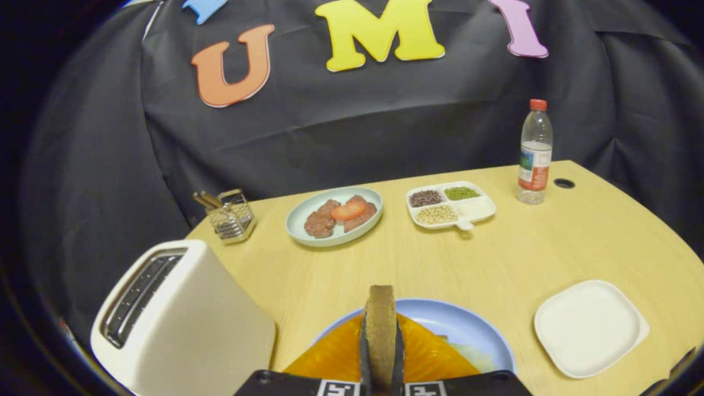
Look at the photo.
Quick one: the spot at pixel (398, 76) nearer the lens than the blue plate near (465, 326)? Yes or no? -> No.
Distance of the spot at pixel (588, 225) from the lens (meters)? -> 0.286
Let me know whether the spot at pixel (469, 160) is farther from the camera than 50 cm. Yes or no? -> Yes.
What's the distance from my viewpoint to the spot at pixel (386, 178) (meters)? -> 0.760
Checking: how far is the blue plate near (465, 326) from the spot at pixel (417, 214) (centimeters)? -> 26.8
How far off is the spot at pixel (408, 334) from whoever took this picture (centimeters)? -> 10.6
